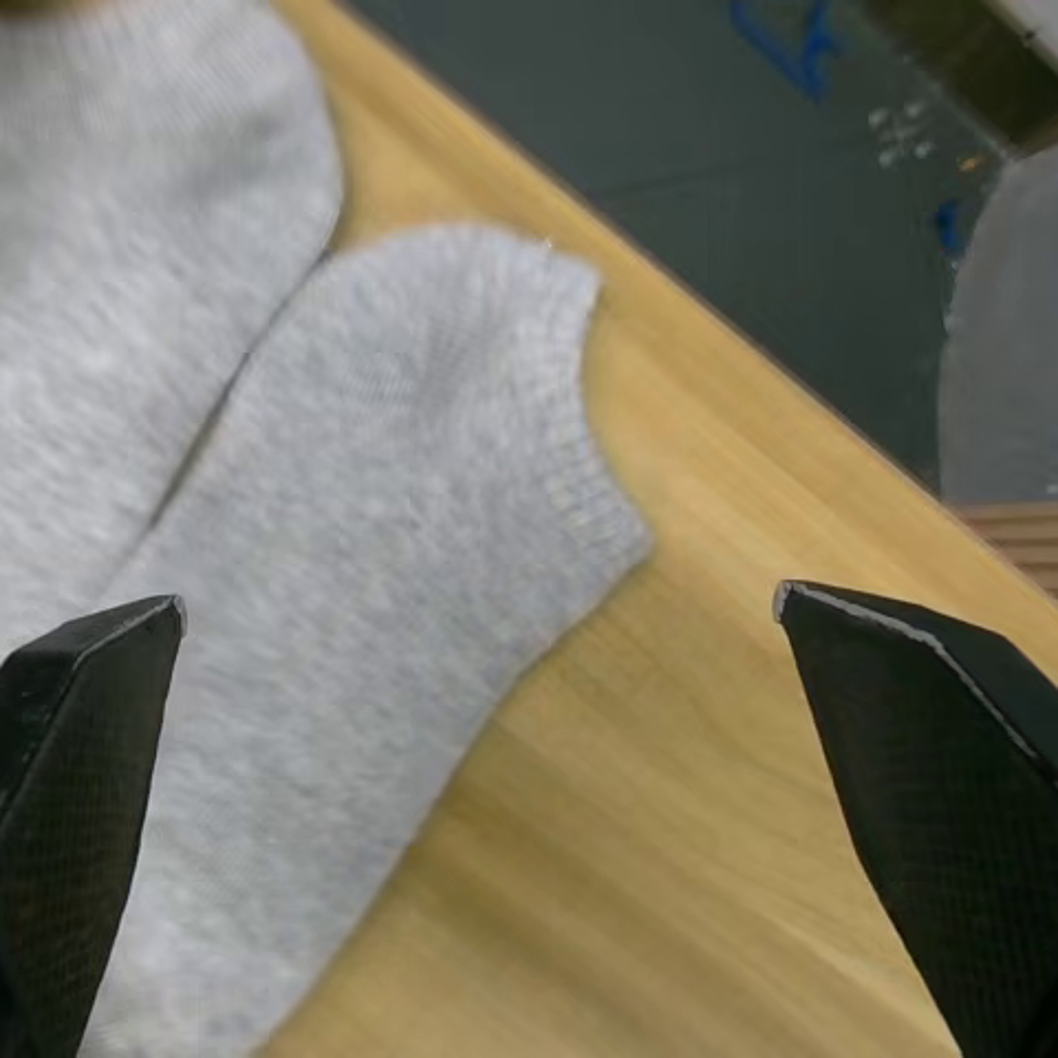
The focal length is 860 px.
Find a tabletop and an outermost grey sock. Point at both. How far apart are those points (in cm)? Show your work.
Tabletop: pixel (741, 880), depth ≈ 19.4 cm
Outermost grey sock: pixel (364, 638), depth ≈ 17.8 cm
Offset across the image ≈ 10.3 cm
Depth offset = 19.4 - 17.8 = 1.6 cm
Straight-line distance = √(offset across the image² + depth offset²) = √(10.3² + 1.6²) = 10.4 cm
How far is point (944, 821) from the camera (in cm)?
7.3
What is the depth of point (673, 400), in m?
0.190
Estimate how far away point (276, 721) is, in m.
0.174
